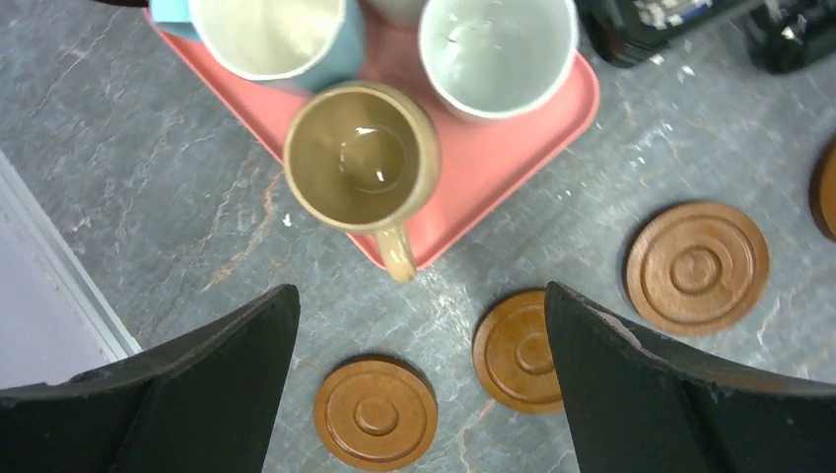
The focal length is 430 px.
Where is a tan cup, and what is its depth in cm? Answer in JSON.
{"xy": [361, 143], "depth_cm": 33.1}
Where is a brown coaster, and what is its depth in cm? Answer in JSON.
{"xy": [698, 261], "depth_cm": 33.6}
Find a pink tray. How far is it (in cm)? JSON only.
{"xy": [495, 155], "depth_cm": 33.3}
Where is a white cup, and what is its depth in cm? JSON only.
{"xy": [497, 44], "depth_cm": 31.5}
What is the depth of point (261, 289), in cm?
36.6
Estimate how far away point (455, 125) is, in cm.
33.0
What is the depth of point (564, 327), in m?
0.126
